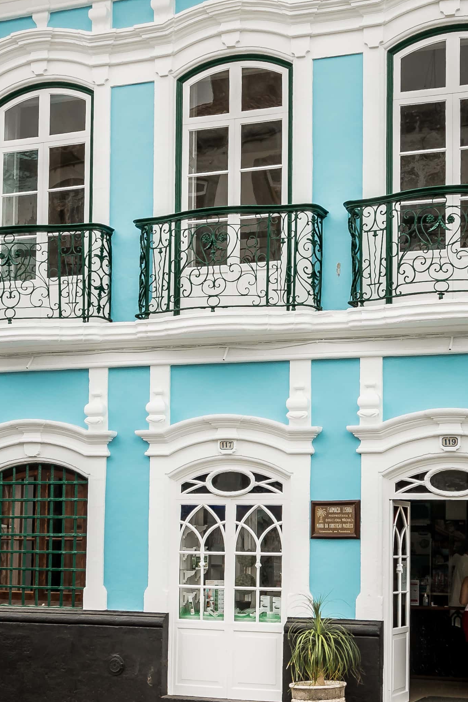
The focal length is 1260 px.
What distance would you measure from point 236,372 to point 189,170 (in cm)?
197

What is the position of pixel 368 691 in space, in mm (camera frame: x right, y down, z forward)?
(1099, 2788, 10342)

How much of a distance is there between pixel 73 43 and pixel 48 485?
4.21m

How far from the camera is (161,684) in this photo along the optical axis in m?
11.1

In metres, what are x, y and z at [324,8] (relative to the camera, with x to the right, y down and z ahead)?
(0.79, -3.01, 11.07)

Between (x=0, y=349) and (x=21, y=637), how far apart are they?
267 cm

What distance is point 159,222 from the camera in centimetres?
1132

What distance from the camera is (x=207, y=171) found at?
38.0 ft

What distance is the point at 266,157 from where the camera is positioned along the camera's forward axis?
11370 millimetres

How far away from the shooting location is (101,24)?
39.3 feet

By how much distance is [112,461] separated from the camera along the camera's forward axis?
1156 cm

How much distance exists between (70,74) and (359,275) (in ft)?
11.9

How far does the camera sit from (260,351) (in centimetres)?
1101

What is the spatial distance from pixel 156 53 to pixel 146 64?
0.51ft

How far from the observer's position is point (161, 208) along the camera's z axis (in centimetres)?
1153

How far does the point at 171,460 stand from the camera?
37.2 feet

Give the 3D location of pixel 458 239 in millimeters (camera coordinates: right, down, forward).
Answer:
(1829, -911, 10299)

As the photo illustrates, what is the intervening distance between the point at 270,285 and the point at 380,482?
6.40ft
